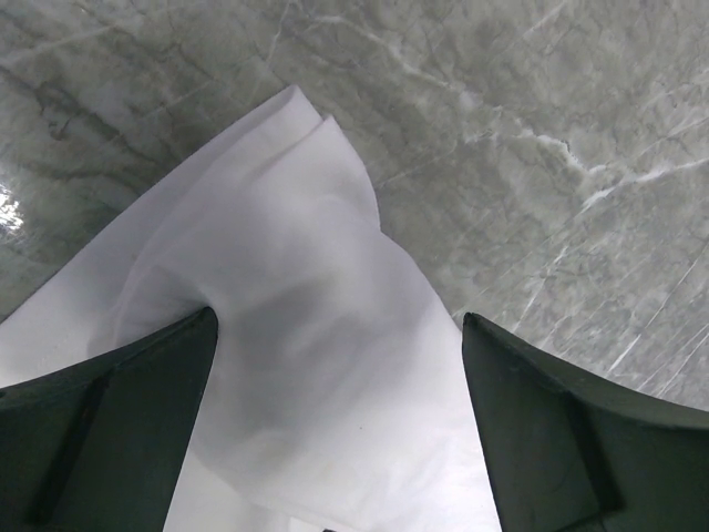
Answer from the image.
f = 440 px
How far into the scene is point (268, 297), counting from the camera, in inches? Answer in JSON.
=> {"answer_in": 5.9}
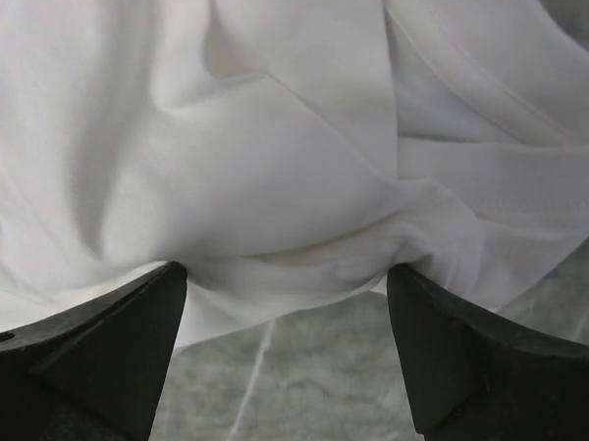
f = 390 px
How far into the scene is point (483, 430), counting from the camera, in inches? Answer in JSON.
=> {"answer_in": 2.8}
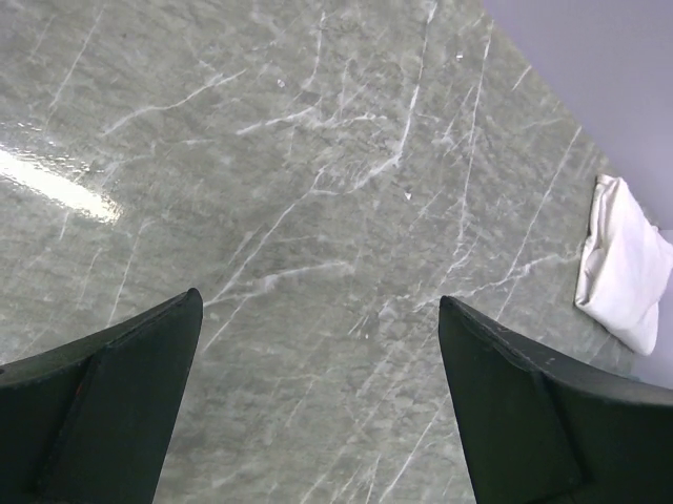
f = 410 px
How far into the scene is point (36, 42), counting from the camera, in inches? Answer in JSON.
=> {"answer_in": 10.8}
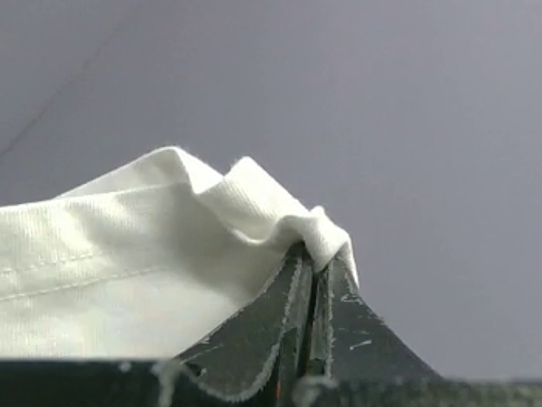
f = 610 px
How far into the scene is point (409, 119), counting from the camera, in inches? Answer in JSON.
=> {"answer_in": 26.1}
